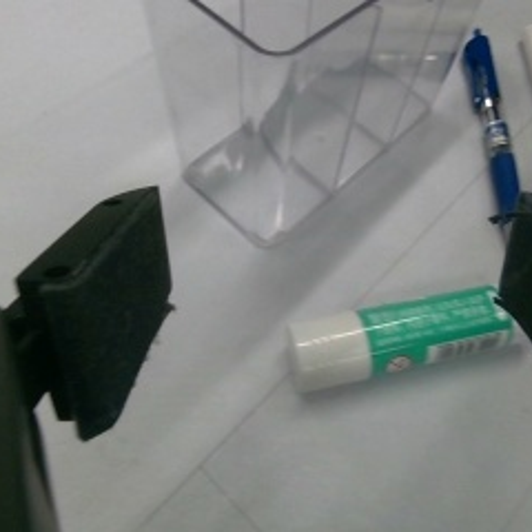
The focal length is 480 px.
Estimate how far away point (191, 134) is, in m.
0.186
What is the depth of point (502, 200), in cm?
22.4
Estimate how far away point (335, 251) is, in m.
0.211
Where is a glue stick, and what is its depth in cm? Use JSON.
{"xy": [353, 346], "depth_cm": 16.7}
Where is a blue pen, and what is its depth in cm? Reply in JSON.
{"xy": [477, 58], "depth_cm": 26.3}
